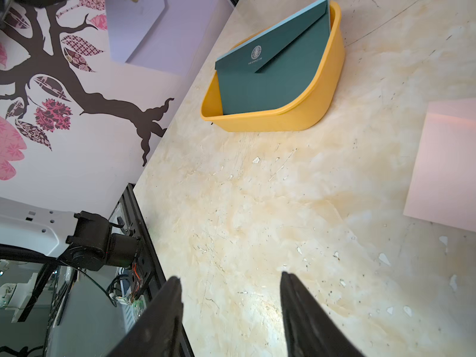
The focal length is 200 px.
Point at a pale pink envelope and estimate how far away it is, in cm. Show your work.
Location: (467, 181)
Edge pixels: (463, 99), (463, 228)
Span in the image = 228 - 99 = 129 px
Real span: about 11.0 cm
Distance from the camera = focal length * real span / span in the image = 200 * 11.0 / 129 = 17.1 cm
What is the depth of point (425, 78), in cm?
20.9
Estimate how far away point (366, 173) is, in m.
0.213
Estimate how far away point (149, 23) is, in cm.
61.3
